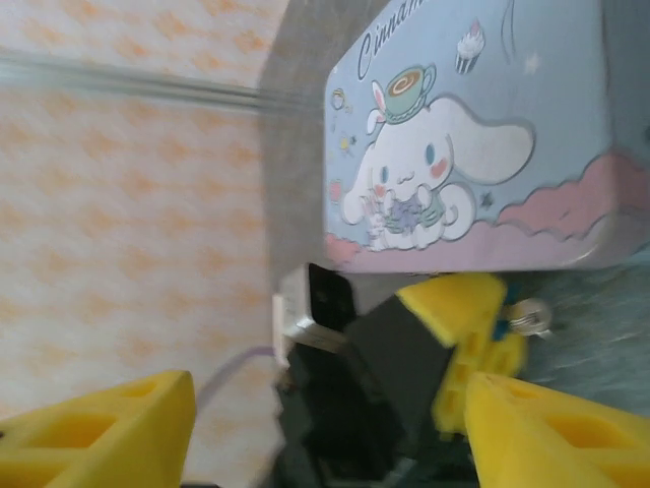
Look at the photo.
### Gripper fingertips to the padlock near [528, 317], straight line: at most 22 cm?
Yes

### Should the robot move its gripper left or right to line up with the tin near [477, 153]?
Right

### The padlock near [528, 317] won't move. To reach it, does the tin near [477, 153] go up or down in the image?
Down

